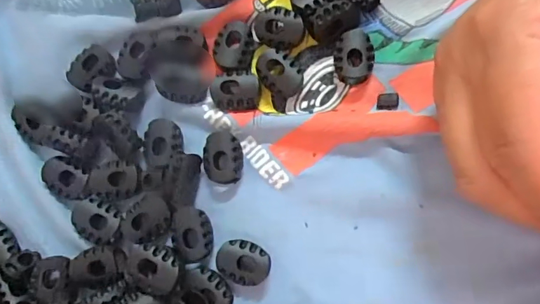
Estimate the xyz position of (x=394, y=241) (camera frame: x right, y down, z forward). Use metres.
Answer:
(0.052, 0.037, 0.183)

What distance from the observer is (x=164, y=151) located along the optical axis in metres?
0.19

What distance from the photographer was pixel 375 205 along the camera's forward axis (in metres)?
0.18

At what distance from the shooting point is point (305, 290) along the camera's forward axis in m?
0.18

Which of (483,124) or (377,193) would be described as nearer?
(483,124)

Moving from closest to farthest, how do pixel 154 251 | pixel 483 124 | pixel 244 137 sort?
1. pixel 483 124
2. pixel 154 251
3. pixel 244 137

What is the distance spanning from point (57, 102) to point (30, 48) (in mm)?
33

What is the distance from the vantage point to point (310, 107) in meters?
0.20

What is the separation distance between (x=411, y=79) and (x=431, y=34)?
0.02 metres

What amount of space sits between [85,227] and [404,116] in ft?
0.47

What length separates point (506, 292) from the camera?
173 mm

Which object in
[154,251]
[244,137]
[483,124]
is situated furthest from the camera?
[244,137]

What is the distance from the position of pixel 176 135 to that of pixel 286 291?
0.265 ft

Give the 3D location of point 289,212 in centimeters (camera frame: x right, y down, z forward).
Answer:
(0.8, 2.6, 18.8)

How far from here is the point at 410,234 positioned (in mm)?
182

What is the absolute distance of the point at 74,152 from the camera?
0.20 meters

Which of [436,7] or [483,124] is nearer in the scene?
[483,124]

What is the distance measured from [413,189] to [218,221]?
0.273 feet

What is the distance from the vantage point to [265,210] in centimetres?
18.9

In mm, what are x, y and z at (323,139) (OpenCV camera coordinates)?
(23, -5, 187)

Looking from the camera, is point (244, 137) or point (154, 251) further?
point (244, 137)

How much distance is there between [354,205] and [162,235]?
3.17 inches

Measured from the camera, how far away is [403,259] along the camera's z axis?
0.18 meters
